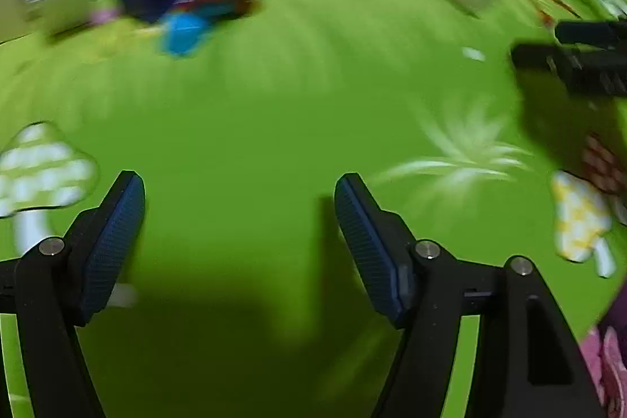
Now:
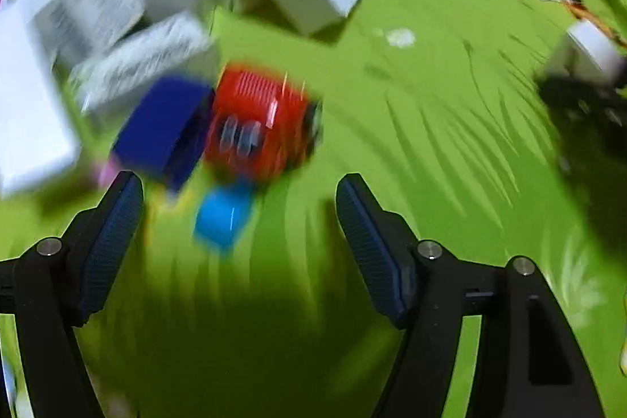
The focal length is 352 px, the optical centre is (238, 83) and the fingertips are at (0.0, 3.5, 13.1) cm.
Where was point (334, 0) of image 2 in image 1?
out of view
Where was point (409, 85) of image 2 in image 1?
out of view
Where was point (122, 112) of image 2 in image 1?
out of view
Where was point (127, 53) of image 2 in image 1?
out of view
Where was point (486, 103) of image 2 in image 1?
[407, 2]
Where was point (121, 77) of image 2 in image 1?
out of view
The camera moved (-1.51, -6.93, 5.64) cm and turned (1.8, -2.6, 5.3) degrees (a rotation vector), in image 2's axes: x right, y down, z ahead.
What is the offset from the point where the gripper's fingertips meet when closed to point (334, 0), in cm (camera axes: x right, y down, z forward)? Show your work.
Match in image 1: out of view, so can't triangulate
Depth by eye ≈ 17.5 cm
Right of the camera ≈ 5.0 cm
Down from the camera ≈ -4.4 cm
Offset = (right, down, depth) - fingertips = (5.0, -4.4, 17.5) - (0.0, 3.5, 13.1) = (5.0, -7.9, 4.4) cm
Would closing now pinch that exact spot? no
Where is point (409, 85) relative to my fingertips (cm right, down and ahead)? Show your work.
Match in image 1: out of view, so can't triangulate
Depth by eye ≈ 16.9 cm
Right of the camera ≈ 9.0 cm
Down from the camera ≈ 0.1 cm
Offset = (right, down, depth) - fingertips = (9.0, 0.1, 16.9) - (0.0, 3.5, 13.1) = (9.0, -3.4, 3.8) cm
Would closing now pinch that exact spot? no
